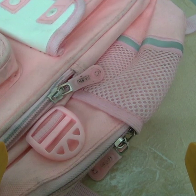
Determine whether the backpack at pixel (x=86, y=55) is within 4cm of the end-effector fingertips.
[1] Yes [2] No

[2]

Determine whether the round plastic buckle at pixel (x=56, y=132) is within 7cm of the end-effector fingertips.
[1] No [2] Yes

[2]

